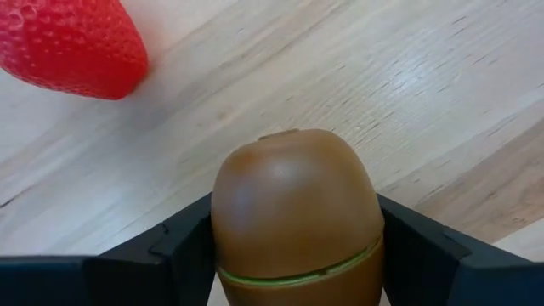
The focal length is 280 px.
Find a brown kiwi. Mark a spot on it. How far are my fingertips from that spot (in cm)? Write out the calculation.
Where the fingertips would meet: at (299, 203), depth ≈ 11.0 cm
Brown kiwi: at (296, 212), depth ≈ 6.8 cm
Forward = object depth - fingertip depth = 6.8 - 11.0 = -4.2 cm
Right of the fingertips ≈ -0.5 cm
Down from the fingertips ≈ -0.5 cm
Total distance = sqrt(forward^2 + right^2 + down^2) = sqrt((-4.2)^2 + (-0.5)^2 + (-0.5)^2) = 4.3 cm
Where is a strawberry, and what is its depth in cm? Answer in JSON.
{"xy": [72, 42], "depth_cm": 7.1}
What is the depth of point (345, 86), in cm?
9.8
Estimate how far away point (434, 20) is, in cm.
9.3
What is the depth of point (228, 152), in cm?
10.3
